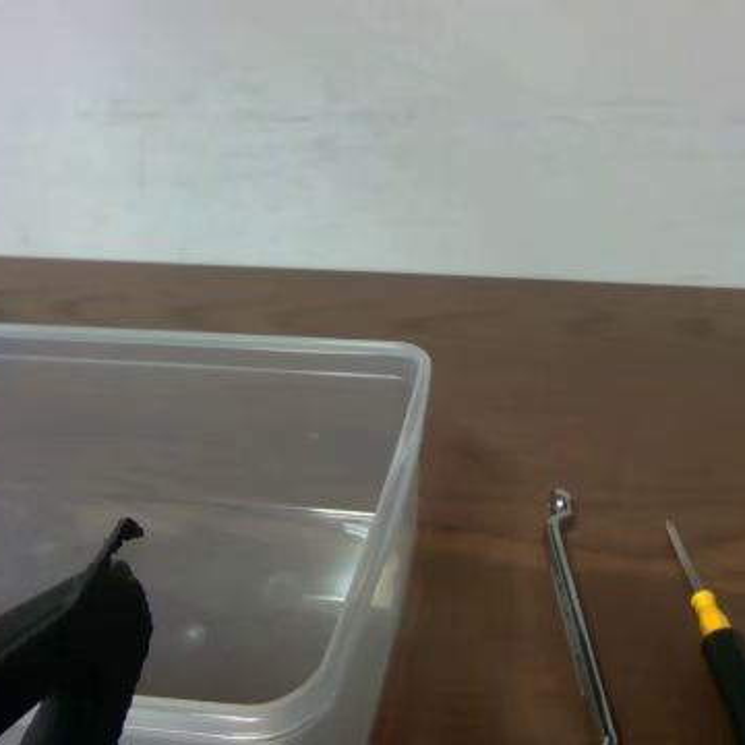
how far do I still have to push forward to be even with the container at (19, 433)
=> around 0.240 m
Could you work out how far sideways the hand needs to shift to line up with the container?
=> left by 0.240 m
